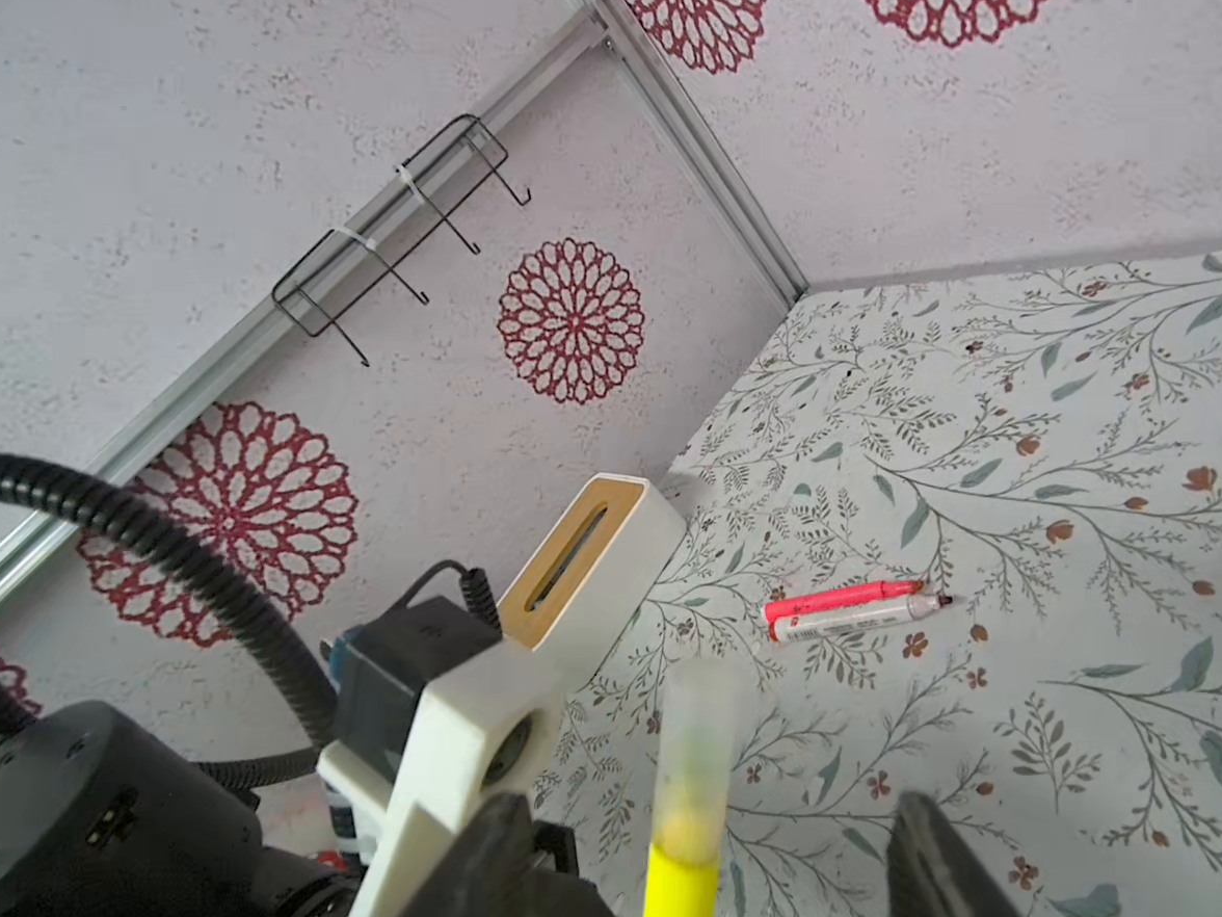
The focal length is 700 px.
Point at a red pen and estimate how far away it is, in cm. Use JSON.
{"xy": [822, 604], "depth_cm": 47.4}
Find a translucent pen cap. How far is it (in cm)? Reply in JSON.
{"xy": [697, 735], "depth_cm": 13.7}
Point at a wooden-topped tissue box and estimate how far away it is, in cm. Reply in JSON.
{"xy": [583, 560], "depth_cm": 61.9}
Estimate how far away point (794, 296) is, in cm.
90.5
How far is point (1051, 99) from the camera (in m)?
0.523
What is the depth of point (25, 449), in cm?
55.2
